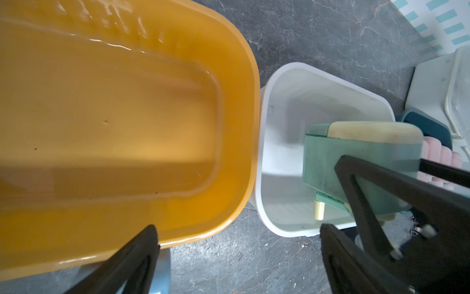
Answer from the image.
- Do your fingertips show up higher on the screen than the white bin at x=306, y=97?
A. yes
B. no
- B. no
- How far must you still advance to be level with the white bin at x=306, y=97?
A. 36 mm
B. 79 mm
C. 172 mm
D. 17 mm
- C. 172 mm
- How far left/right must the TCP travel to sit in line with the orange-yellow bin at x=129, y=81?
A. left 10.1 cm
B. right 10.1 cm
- A. left 10.1 cm
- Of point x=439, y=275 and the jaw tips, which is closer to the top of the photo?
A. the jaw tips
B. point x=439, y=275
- A. the jaw tips
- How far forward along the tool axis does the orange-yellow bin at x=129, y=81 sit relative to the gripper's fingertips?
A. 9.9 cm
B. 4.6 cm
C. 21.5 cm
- A. 9.9 cm
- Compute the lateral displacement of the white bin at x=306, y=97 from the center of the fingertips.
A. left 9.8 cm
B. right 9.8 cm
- B. right 9.8 cm
